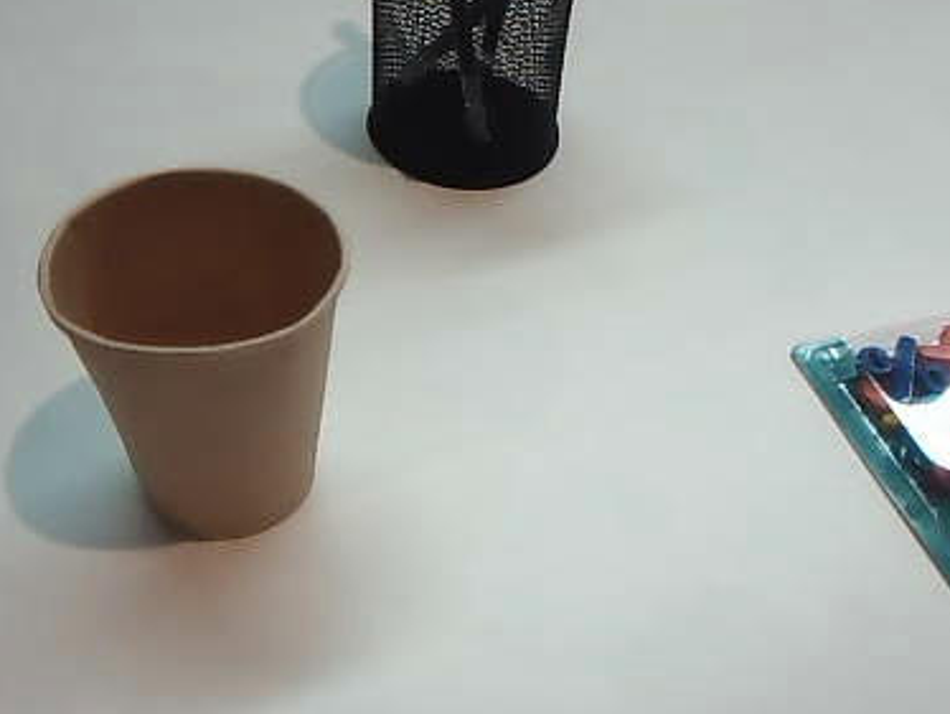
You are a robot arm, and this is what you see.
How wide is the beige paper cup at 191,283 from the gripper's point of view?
Approximately 7.1 centimeters.
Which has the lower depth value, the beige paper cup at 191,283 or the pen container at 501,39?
Closer: the beige paper cup
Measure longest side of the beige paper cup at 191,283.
It measures roughly 10.1 centimeters.
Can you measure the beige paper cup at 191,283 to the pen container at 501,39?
About 15.9 centimeters apart.
